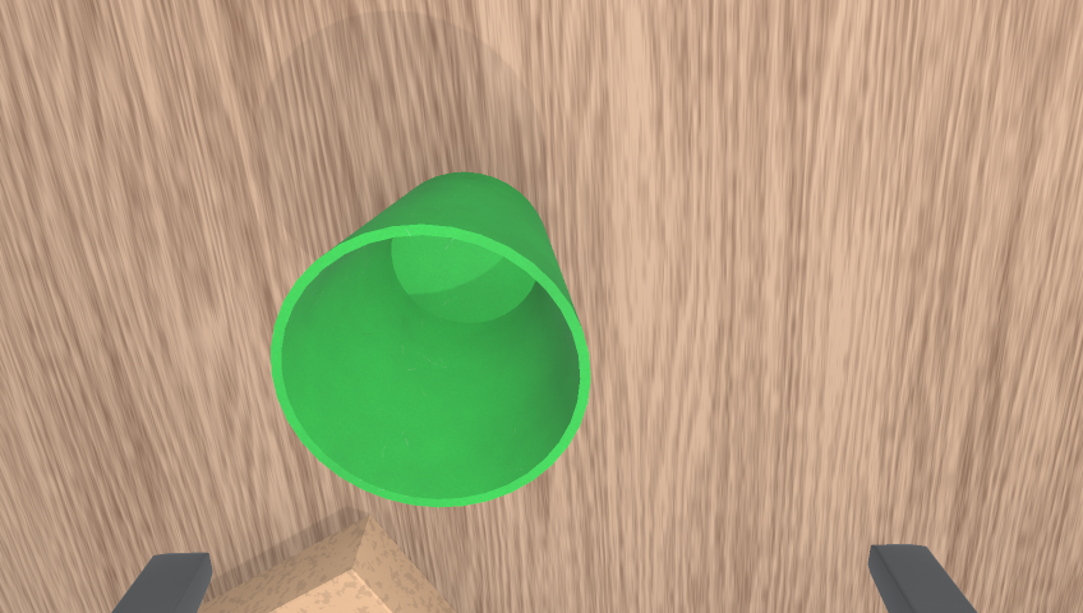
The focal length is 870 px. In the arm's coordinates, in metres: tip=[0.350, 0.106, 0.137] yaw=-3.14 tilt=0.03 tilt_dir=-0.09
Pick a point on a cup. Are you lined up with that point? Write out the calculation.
Cup: at (436, 349)
Going straight down, the gripper lands at: (556, 151)
Offset right in the image ≈ -0.044 m
Offset up in the image ≈ -0.069 m
Image right, in the arm's axes = (cos(yaw), sin(yaw)) = (cos(-3.14), sin(-3.14)) = (-1.000, -0.002)
Image up, in the arm's axes = (-sin(yaw), cos(yaw)) = (0.002, -1.000)
Move = offset right × image right + offset up × image up = -0.044 × (-1.000, -0.002) + (-0.069) × (0.002, -1.000) = (0.044, 0.069) m
Goal = tip + move = (0.350, 0.106) + (0.044, 0.069) = (0.394, 0.175) m
Distance to move = √(0.044² + 0.069²) = 0.082 m
Lined up (within 0.02 m)? 0.082 ≥ 0.02, so no
